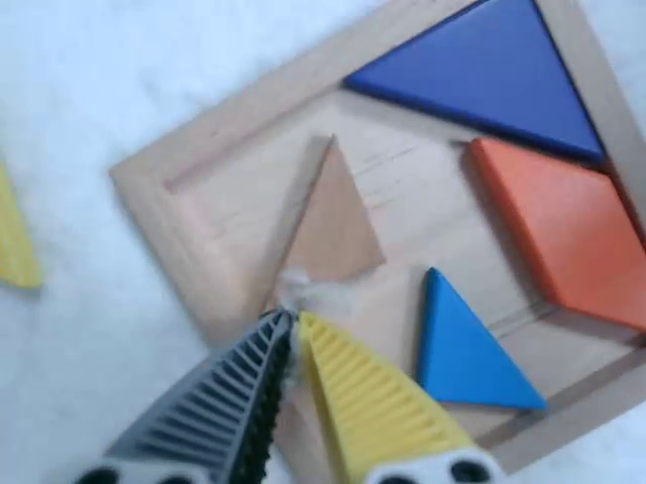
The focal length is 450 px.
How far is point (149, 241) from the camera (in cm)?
11.8
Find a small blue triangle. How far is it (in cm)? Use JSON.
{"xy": [459, 343], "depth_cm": 12.0}
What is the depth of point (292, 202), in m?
0.119
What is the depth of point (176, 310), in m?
0.124
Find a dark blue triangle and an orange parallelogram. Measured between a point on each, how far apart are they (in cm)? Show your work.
Dark blue triangle: pixel (486, 76), depth ≈ 11.0 cm
Orange parallelogram: pixel (565, 237), depth ≈ 11.4 cm
Gap across the image ≈ 4.4 cm
Depth gap = 11.4 - 11.0 = 0.4 cm
Total distance = sqrt(gap across the image^2 + depth gap^2) = sqrt(4.4^2 + 0.4^2) = 4.4 cm
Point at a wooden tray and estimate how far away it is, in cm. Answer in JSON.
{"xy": [171, 218], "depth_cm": 11.5}
